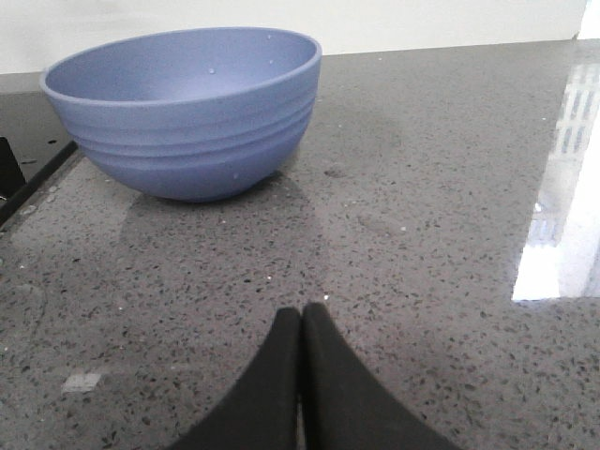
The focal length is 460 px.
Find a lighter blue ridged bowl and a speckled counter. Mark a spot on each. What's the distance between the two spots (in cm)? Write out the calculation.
Lighter blue ridged bowl: at (182, 113), depth ~ 19.4 cm
Speckled counter: at (421, 233), depth ~ 22.8 cm
Offset across the image ~ 12.1 cm
Depth offset = 22.8 - 19.4 = 3.4 cm
Distance = sqrt(offset across the image**2 + depth offset**2) = sqrt(12.1**2 + 3.4**2) = 12.6 cm
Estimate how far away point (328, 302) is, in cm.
19.1
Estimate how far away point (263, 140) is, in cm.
22.0
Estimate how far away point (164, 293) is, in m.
0.20
